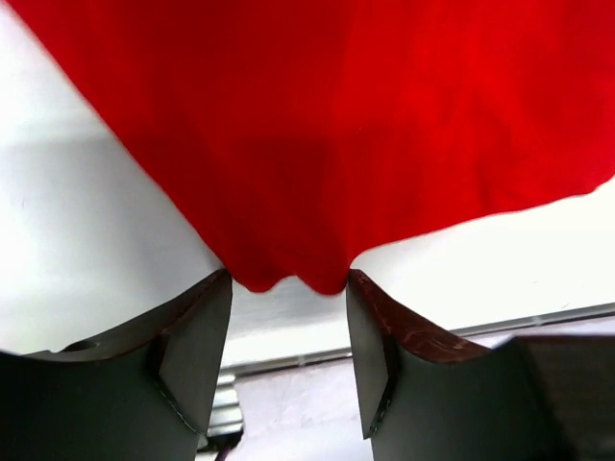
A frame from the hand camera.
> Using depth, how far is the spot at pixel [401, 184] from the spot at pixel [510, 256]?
0.083 metres.
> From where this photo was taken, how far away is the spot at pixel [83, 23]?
0.085 metres.
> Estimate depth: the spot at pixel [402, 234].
0.148 metres.
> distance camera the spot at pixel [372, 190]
0.131 metres.
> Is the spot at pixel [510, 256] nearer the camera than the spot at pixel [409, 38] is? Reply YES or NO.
NO.
